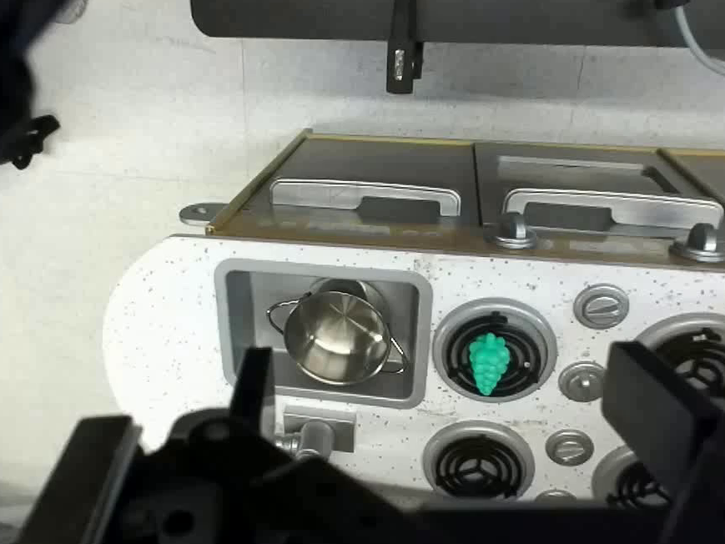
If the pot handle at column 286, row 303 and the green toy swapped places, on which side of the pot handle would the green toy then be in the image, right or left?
left
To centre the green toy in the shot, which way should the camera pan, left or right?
right
